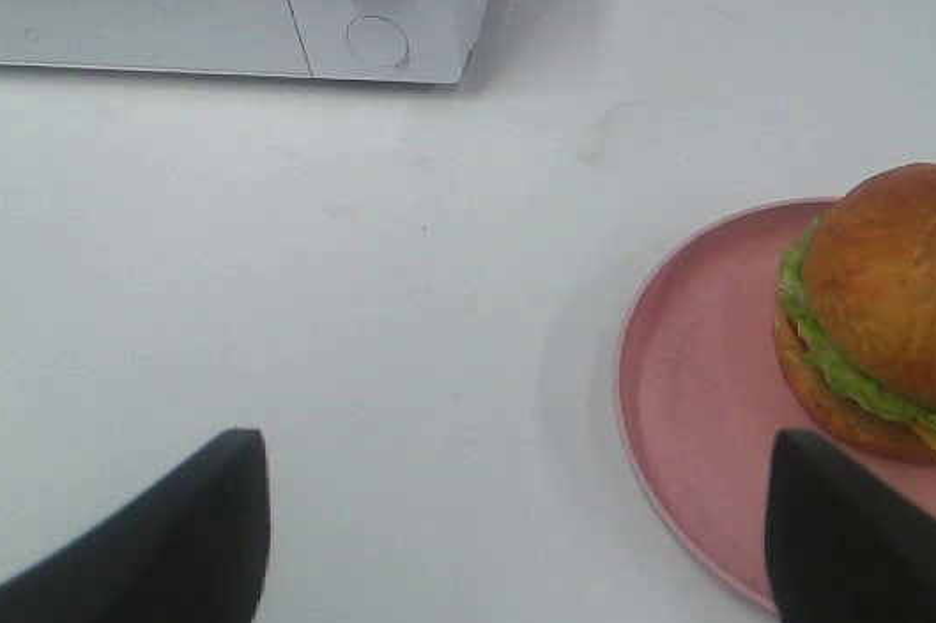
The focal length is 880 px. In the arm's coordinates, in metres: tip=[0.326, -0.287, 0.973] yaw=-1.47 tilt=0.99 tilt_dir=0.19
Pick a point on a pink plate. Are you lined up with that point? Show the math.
Pink plate: at (706, 383)
Spot straight below the gripper: below the picture
Gap right in the picture ≈ 0.058 m
Gap up in the picture ≈ 0.139 m
Picture right, in the arm's axes = (cos(yaw), sin(yaw)) = (cos(-1.47), sin(-1.47)) = (0.101, -0.995)
Picture up, in the arm's axes = (-sin(yaw), cos(yaw)) = (0.995, 0.101)
Move = gap right × picture right + gap up × picture up = 0.058 × (0.101, -0.995) + 0.139 × (0.995, 0.101) = (0.144, -0.044) m
New position = tip + move = (0.326, -0.287) + (0.144, -0.044) = (0.470, -0.331) m
Length of the move = √(0.144² + (-0.044)²) = 0.151 m
Lined up (within 0.02 m)? 0.151 ≥ 0.02, so no
